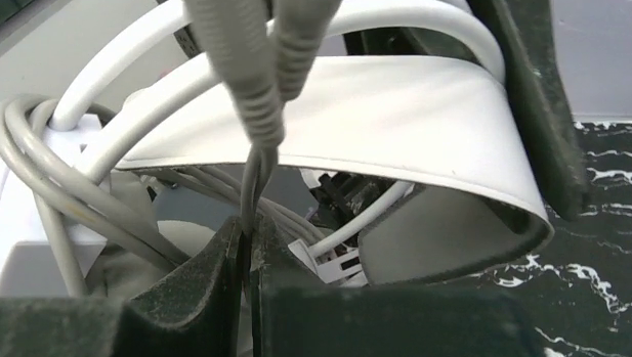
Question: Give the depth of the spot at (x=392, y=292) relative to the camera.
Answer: I'd estimate 3 cm.

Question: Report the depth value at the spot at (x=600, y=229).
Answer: Roughly 55 cm from the viewpoint.

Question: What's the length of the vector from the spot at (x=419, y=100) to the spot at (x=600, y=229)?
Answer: Around 54 cm.

